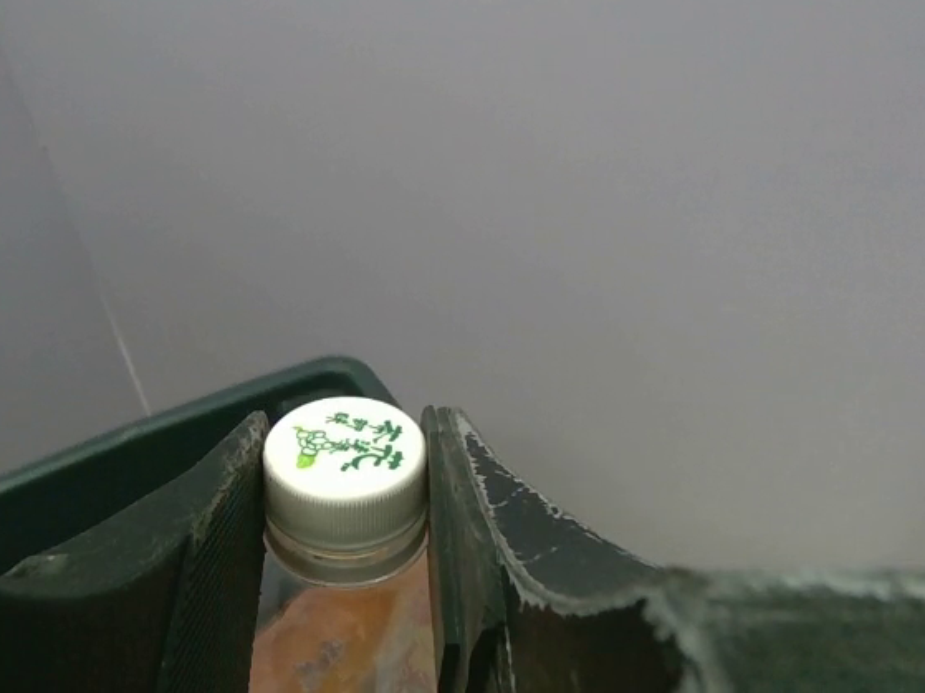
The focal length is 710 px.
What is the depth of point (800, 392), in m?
0.444
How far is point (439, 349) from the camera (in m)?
0.528
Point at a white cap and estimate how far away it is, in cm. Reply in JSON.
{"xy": [343, 452], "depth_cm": 12.1}
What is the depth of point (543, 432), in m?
0.541
